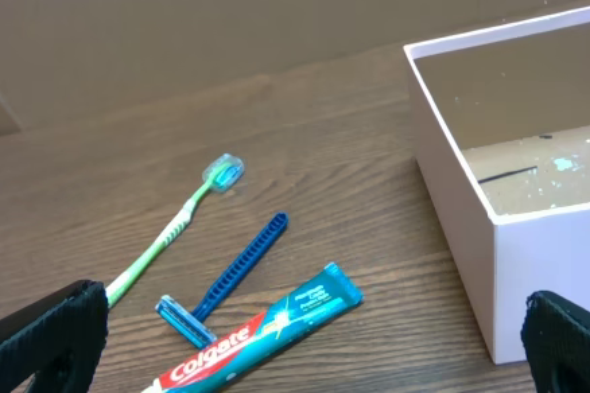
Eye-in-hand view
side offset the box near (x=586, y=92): right by 214 mm
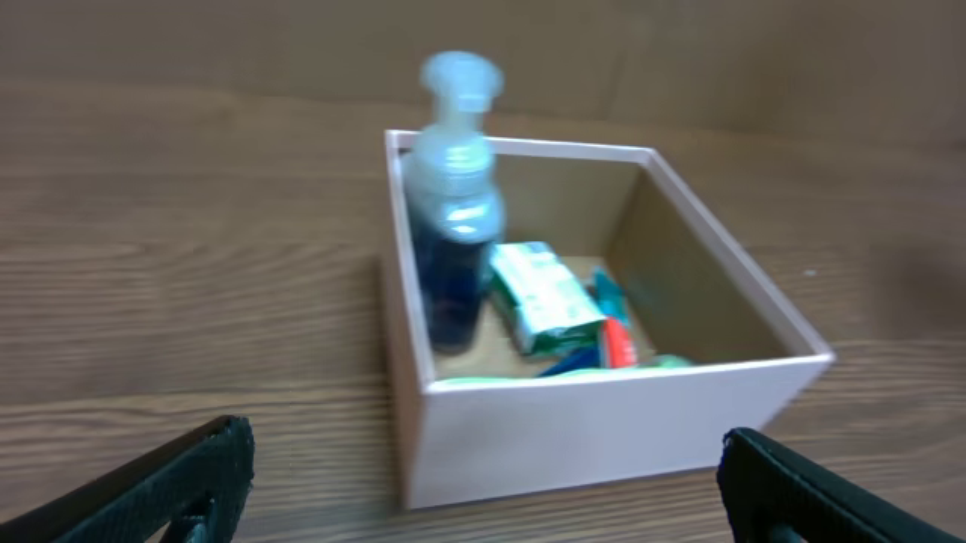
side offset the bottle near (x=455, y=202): left by 14 mm
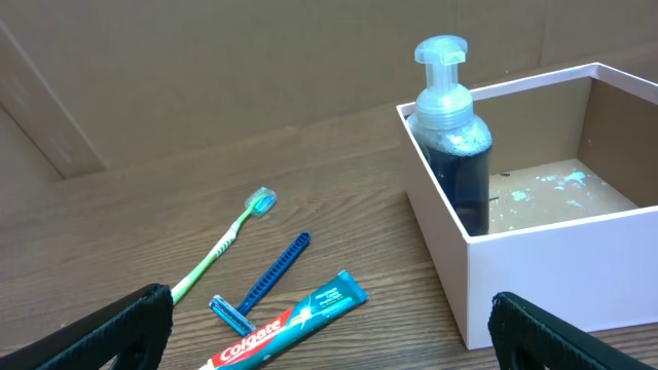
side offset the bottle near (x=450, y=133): right by 89 mm
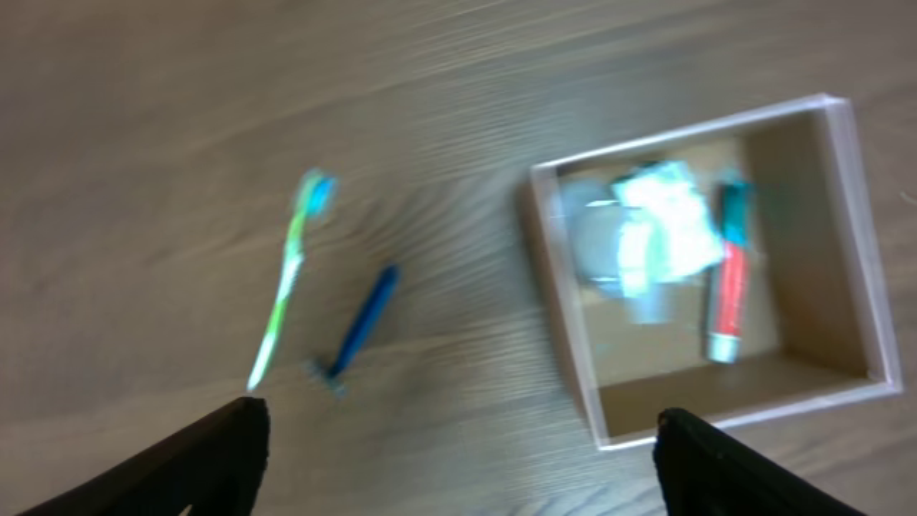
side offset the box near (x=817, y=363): right by 264 mm
